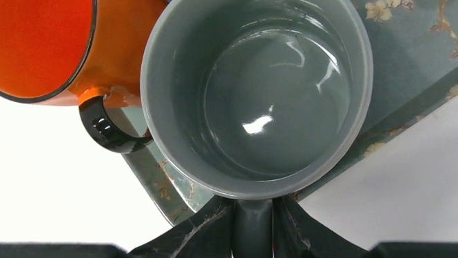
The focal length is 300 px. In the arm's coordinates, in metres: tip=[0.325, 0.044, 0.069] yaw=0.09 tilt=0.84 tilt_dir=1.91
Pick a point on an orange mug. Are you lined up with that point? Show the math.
Orange mug: at (37, 46)
Spot straight below the gripper: (276, 182)
Offset right in the picture ≈ -0.133 m
Offset up in the picture ≈ 0.083 m
Picture right, in the arm's axes = (cos(yaw), sin(yaw)) = (cos(0.09), sin(0.09)) = (0.996, 0.090)
Picture up, in the arm's axes = (-sin(yaw), cos(yaw)) = (-0.090, 0.996)
Move = offset right * picture right + offset up * picture up = -0.133 * (0.996, 0.090) + 0.083 * (-0.090, 0.996) = (-0.140, 0.071) m
New position = tip + move = (0.325, 0.044) + (-0.140, 0.071) = (0.185, 0.115) m
Distance to move = sqrt((-0.140)^2 + 0.071^2) = 0.157 m
Lined up (within 0.02 m)? 0.157 >= 0.02, so no
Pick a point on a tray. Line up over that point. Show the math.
Tray: at (450, 46)
Spot straight below the gripper: (276, 182)
Offset right in the picture ≈ 0.102 m
Offset up in the picture ≈ 0.084 m
Picture right, in the arm's axes = (cos(yaw), sin(yaw)) = (cos(0.09), sin(0.09)) = (0.996, 0.090)
Picture up, in the arm's axes = (-sin(yaw), cos(yaw)) = (-0.090, 0.996)
Move = offset right * picture right + offset up * picture up = 0.102 * (0.996, 0.090) + 0.084 * (-0.090, 0.996) = (0.094, 0.093) m
New position = tip + move = (0.325, 0.044) + (0.094, 0.093) = (0.419, 0.137) m
Distance to move = sqrt(0.094^2 + 0.093^2) = 0.132 m
Lined up before moving (within 0.02 m)? 0.132 >= 0.02, so no
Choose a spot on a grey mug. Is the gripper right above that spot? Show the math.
Grey mug: at (256, 94)
Spot straight below the gripper: (276, 182)
Offset right in the picture ≈ 0.003 m
Offset up in the picture ≈ 0.050 m
Picture right, in the arm's axes = (cos(yaw), sin(yaw)) = (cos(0.09), sin(0.09)) = (0.996, 0.090)
Picture up, in the arm's axes = (-sin(yaw), cos(yaw)) = (-0.090, 0.996)
Move = offset right * picture right + offset up * picture up = 0.003 * (0.996, 0.090) + 0.050 * (-0.090, 0.996) = (-0.002, 0.050) m
New position = tip + move = (0.325, 0.044) + (-0.002, 0.050) = (0.323, 0.094) m
Distance to move = sqrt((-0.002)^2 + 0.050^2) = 0.050 m
Lined up (within 0.02 m)? 0.050 >= 0.02, so no
